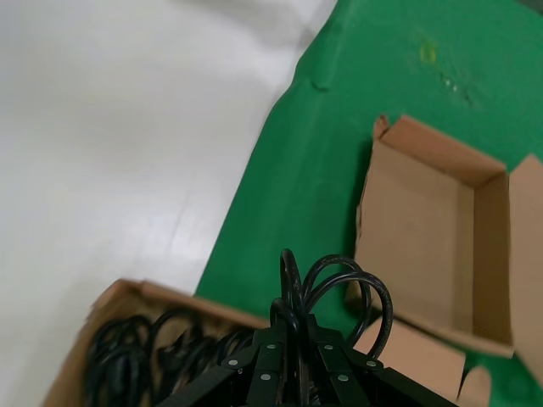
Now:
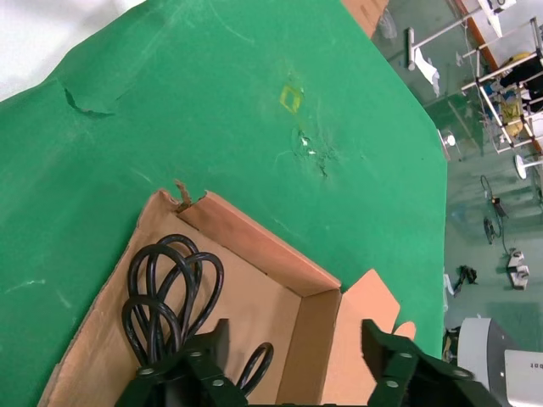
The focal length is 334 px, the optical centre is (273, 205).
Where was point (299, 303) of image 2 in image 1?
[473, 195]
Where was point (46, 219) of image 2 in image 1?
[317, 149]
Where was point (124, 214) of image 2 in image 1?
[350, 144]
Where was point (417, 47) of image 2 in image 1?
out of view
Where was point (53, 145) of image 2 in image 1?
[313, 109]
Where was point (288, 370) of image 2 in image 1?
[479, 235]
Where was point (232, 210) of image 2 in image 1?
[418, 124]
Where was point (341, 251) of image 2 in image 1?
[500, 157]
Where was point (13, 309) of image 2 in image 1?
[318, 192]
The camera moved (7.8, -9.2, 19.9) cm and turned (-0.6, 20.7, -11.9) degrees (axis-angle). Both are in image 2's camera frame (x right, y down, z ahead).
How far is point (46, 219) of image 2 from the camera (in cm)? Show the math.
In image 1: (317, 149)
Lens distortion: small
Corrected for the turn = (317, 149) rotated by (0.6, -20.7, 11.9) degrees = (207, 142)
Parallax in x = 207 - 46 = 161 px
Pixels from centre = 207 - 273 = -66 px
Depth = (focal length × move right - pixels from centre × move ahead) / parallax = (334 × 7.8 - (-66) × 19.9) / 161 = (2605.2 - (-1313.4)) / 161 = 3918.6 / 161 = 24.3 cm
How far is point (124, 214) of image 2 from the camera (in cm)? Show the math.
In image 1: (350, 144)
Lens distortion: small
Corrected for the turn = (350, 144) rotated by (0.6, -20.7, 11.9) degrees = (240, 146)
Parallax in x = 240 - 124 = 116 px
Pixels from centre = 240 - 273 = -33 px
Depth = (focal length × move right - pixels from centre × move ahead) / parallax = (334 × 7.8 - (-33) × 19.9) / 116 = (2605.2 - (-656.7)) / 116 = 3261.9 / 116 = 28.1 cm
